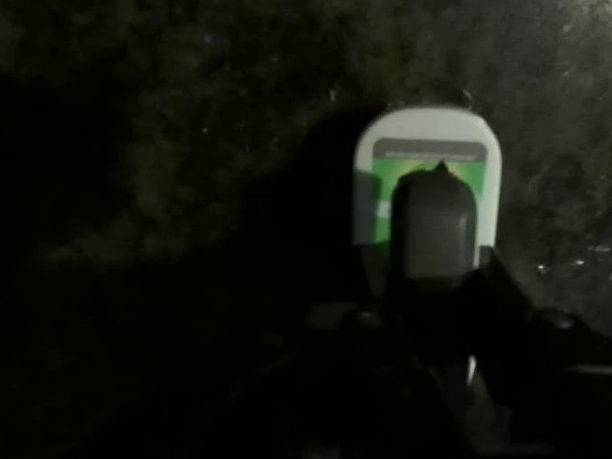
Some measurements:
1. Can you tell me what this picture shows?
A dim view of a dark, mottled surface with a pale, rounded object that has a green panel, partly hidden behind a dark gripper.
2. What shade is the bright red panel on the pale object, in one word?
Green
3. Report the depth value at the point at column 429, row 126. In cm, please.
17.6 centimetres
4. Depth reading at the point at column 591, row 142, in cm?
21.3 centimetres
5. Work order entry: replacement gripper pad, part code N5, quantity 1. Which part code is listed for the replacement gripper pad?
The listed part code is N5.
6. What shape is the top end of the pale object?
Rounded, like an arch
